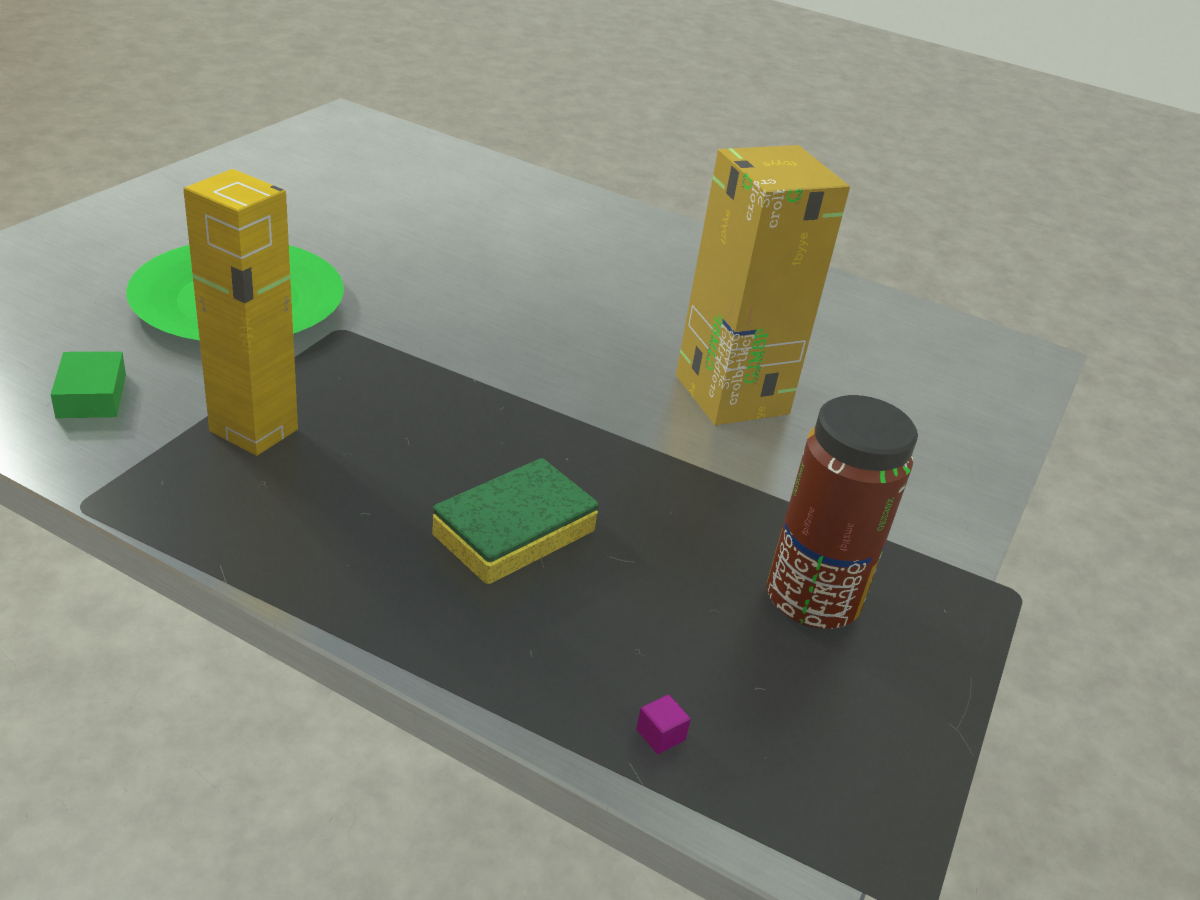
<question>Give the depth of the box at pixel column 758, row 280 relative to the camera. (Unit: cm)</question>
<answer>79.7 cm.</answer>
<question>The surface at column 749, row 339 to the block at pixel column 663, row 724, how far (cm)?</question>
<answer>32.4 cm.</answer>
<question>At what distance from the camera does the block at pixel column 663, row 724 appear (cm)?</question>
<answer>60.5 cm.</answer>
<question>If I drew a straight line from the box at pixel column 758, row 280 to the sponge at pixel column 514, row 519, how long would it be (cm)?</question>
<answer>24.4 cm.</answer>
<question>From the camera's viewpoint, is the surface at column 866, row 203 closer in than the sponge at pixel column 514, row 519?</question>
<answer>No.</answer>
<question>distance from camera to the surface at column 692, row 470 (cm)?</question>
<answer>81.9 cm.</answer>
